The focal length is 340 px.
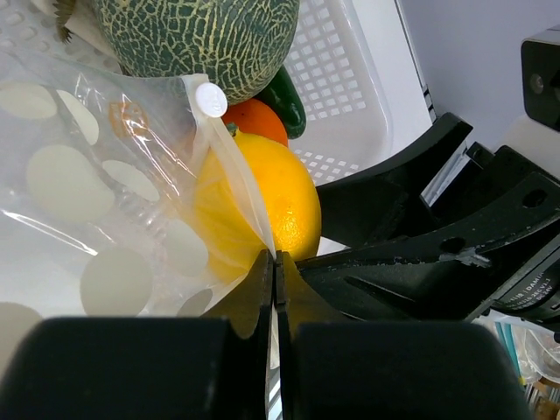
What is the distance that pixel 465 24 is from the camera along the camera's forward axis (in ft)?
1.624

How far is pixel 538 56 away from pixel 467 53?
0.443 m

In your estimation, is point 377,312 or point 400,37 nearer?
point 377,312

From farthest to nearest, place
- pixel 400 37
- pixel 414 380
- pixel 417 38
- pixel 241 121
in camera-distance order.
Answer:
pixel 417 38
pixel 400 37
pixel 241 121
pixel 414 380

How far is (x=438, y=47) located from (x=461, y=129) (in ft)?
1.438

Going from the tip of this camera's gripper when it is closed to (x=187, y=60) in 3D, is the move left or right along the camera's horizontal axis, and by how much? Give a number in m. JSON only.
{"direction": "left", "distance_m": 0.046}

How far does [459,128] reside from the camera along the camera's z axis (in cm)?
19.1

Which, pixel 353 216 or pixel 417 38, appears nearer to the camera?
pixel 353 216

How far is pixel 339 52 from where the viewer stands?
28.0cm

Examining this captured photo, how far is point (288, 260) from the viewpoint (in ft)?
0.412

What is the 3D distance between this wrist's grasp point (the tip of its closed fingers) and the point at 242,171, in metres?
0.040

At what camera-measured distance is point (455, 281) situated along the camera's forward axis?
0.151 metres

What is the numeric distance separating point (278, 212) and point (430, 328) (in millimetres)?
118

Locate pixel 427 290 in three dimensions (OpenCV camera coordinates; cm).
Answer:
(6.6, 3.5, 15.4)

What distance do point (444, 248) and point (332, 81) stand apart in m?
0.211

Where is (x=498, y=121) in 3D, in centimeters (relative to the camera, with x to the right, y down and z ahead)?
(37.0, -15.7, 57.6)

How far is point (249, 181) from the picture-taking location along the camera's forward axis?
0.140 meters

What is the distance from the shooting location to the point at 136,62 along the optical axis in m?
0.181

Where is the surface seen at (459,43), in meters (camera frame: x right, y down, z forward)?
(0.274, -0.261, 0.519)

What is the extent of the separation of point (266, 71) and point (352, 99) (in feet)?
0.418

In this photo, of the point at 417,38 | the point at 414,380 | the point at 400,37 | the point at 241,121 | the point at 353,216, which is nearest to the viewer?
the point at 414,380

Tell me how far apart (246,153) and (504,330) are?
665 millimetres

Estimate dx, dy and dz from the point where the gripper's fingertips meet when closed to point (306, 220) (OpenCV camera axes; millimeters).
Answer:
(14, -16, 8)

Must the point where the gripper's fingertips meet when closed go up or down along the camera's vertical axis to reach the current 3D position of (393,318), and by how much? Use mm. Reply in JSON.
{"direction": "down", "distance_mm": 30}

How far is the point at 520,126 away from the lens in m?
0.178

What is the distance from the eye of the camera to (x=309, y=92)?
32.0 centimetres
